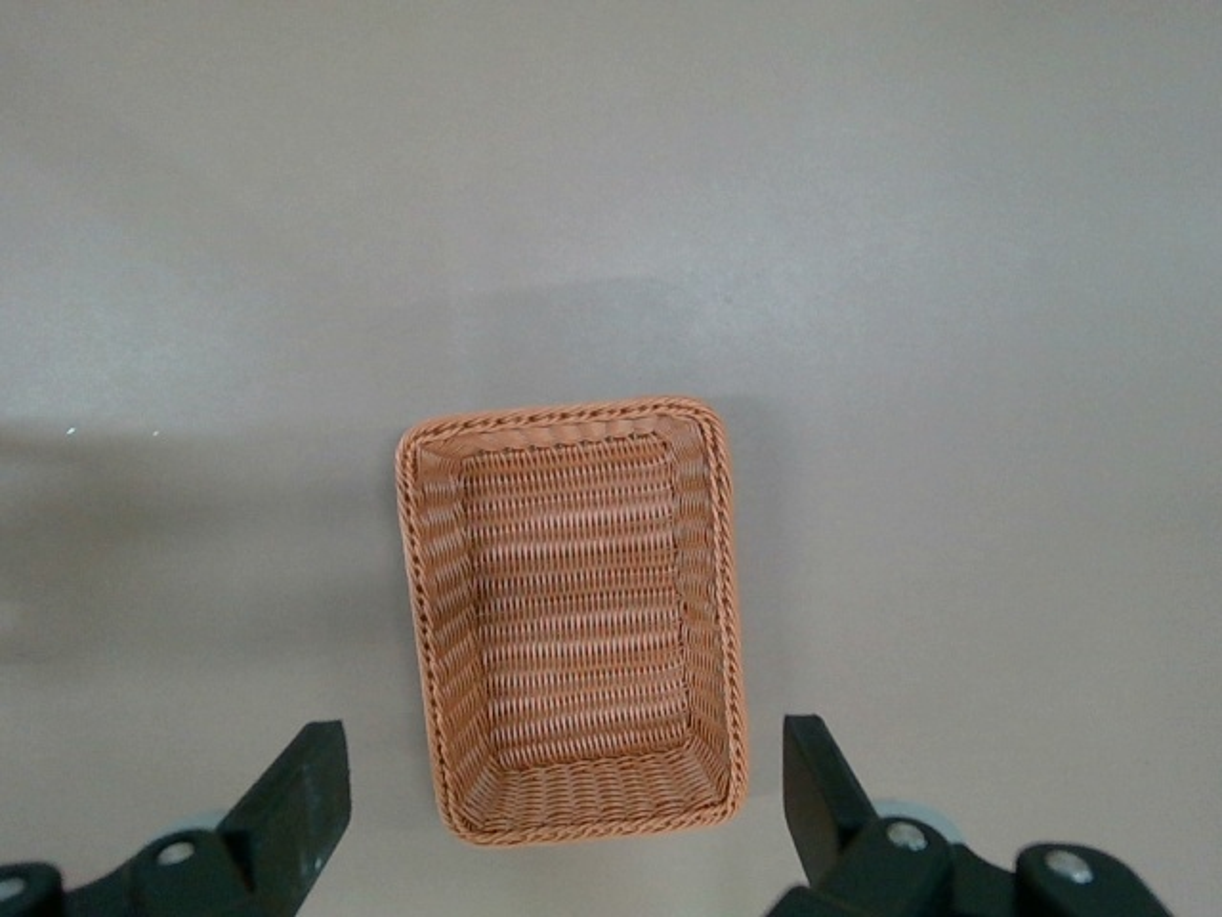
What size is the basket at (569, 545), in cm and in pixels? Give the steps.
True span ≈ 33.2 cm
Edge pixels: (557, 408), (595, 834)
Span in the image = √((595 - 557)² + (834 - 408)²) = 428 px
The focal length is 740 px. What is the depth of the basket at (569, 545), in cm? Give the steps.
Distance = focal length · true span / span in the image = 740 · 33.2 / 428 = 57.4 cm
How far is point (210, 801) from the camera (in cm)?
63.4
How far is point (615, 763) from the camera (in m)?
0.625
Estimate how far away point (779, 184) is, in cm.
57.5
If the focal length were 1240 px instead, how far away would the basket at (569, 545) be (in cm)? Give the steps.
Distance = focal length · true span / span in the image = 1240 · 33.2 / 428 = 96.2 cm
